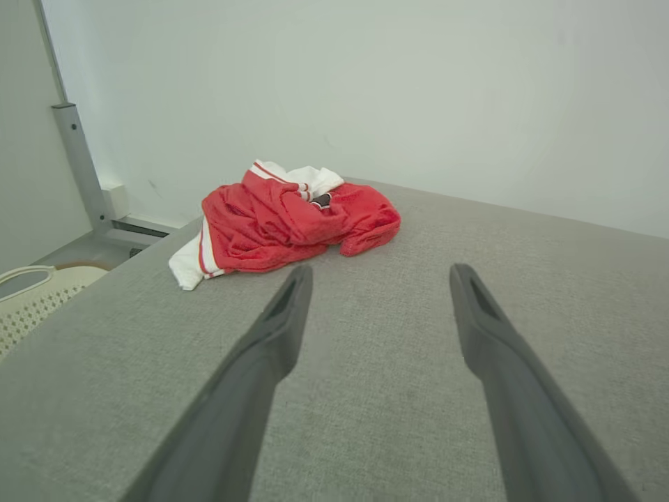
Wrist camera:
[request] Tell me the distance between the camera and the spot at (273, 42). In cm, please. Tell me briefly.
[reply] Looks like 68 cm.
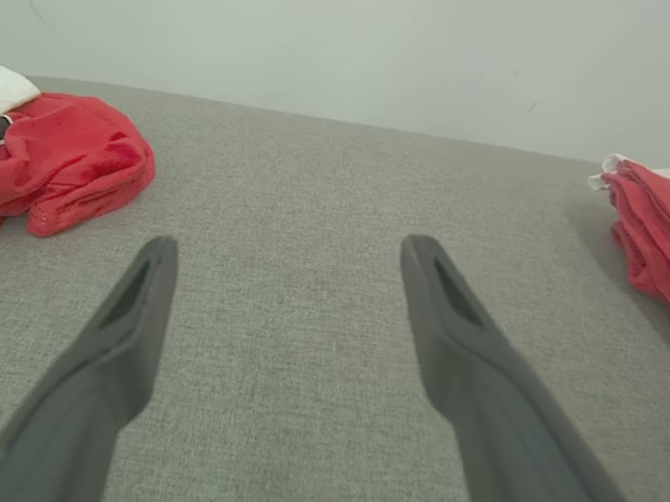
[request] Tell me the distance between the camera and the spot at (36, 488). In cm, please. Tell me briefly.
[reply] Looks like 6 cm.
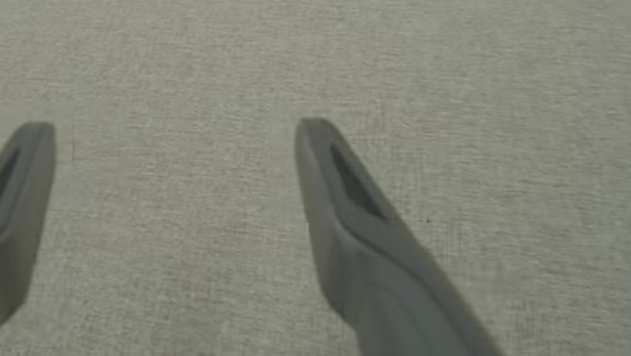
[request] Tell me the distance between the camera and the spot at (255, 40). In cm, please. Tell me briefly.
[reply] Looks like 28 cm.
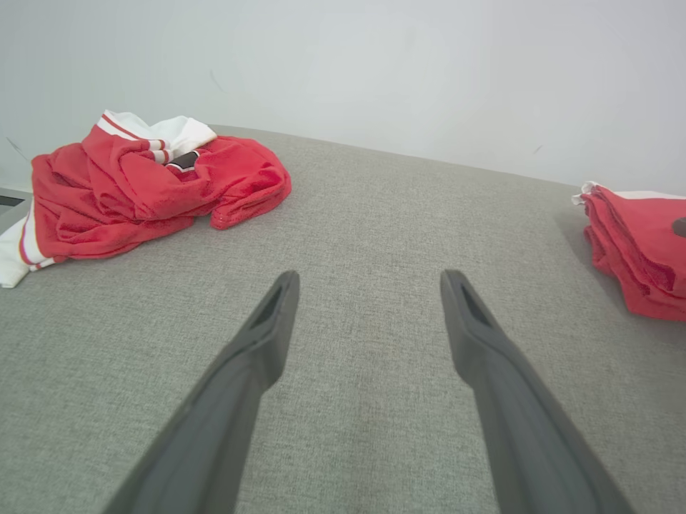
[request] Tell me the distance between the camera and the spot at (441, 260). In cm, please. Tell me briefly.
[reply] Looks like 28 cm.
